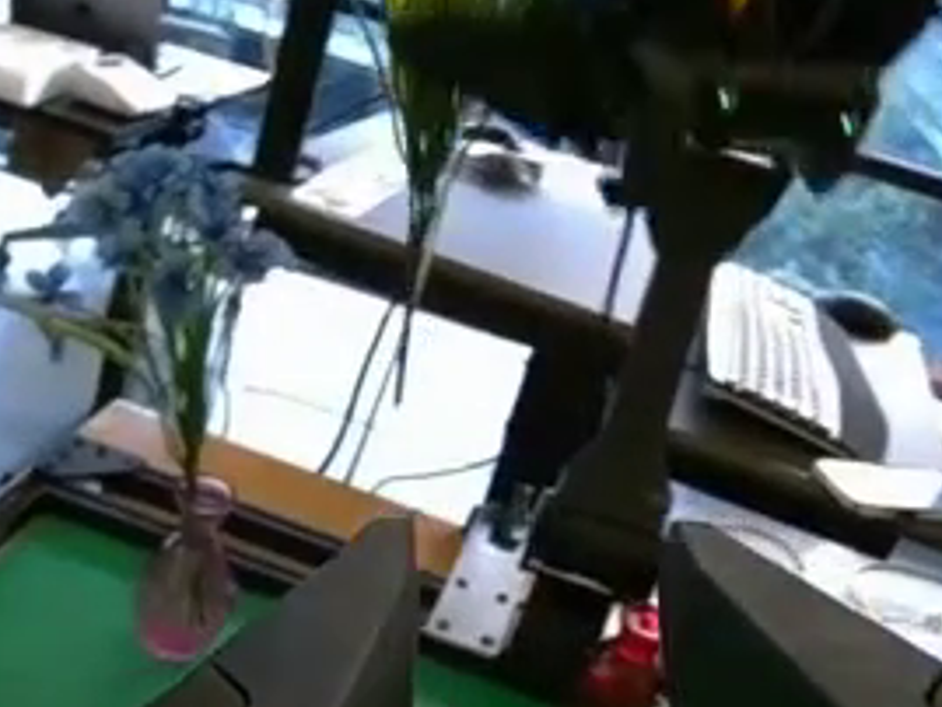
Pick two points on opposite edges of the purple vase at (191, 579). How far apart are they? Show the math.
True size ~ 11.4 cm
Endpoints: (165, 659), (223, 483)
Size in pixels = sqrt((223 - 165)**2 + (659 - 483)**2) = 185 px
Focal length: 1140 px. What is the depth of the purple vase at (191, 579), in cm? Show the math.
Distance = focal length * true size / size in pixels = 1140 * 11.4 / 185 = 70.2 cm
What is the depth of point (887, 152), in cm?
334.9
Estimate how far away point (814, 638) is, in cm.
7.9
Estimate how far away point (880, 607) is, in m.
0.962
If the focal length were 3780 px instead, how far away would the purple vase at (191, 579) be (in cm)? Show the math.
Distance = focal length * true size / size in pixels = 3780 * 11.4 / 185 = 232.9 cm
